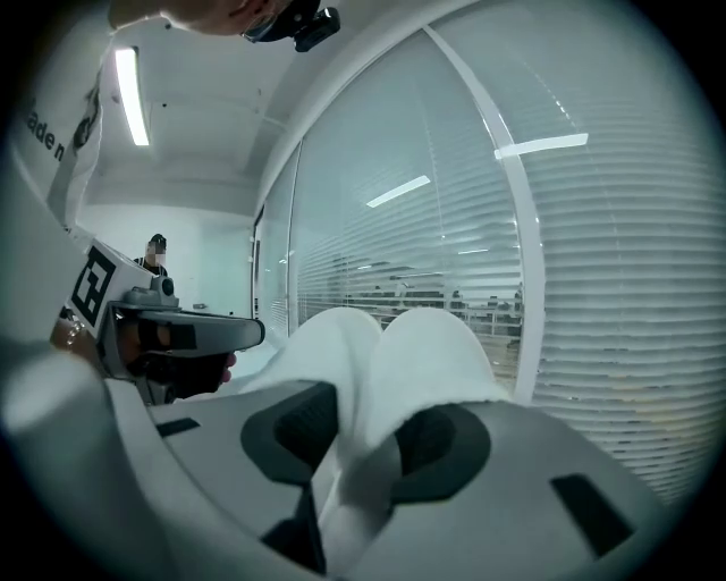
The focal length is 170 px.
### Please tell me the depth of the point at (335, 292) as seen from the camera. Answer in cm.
63.4 cm

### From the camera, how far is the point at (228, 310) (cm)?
211.9 cm

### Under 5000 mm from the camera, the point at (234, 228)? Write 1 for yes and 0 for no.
1

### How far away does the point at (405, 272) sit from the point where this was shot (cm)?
42.0 cm

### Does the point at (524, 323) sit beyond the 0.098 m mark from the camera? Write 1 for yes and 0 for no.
1

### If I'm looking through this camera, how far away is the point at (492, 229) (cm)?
27.1 cm

